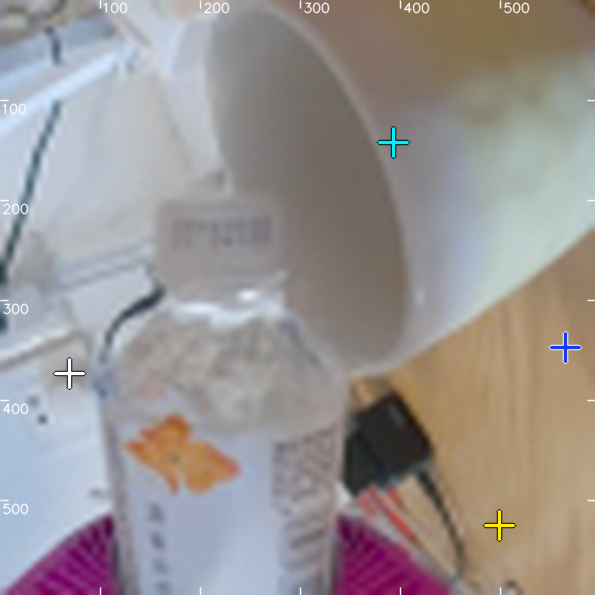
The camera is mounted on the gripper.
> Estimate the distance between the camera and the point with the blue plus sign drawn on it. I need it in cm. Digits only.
19.8
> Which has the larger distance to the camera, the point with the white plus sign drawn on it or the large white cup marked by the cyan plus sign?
point with the white plus sign drawn on it
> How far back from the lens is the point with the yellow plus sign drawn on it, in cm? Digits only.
29.1
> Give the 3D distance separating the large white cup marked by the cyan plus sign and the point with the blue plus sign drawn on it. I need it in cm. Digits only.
14.6
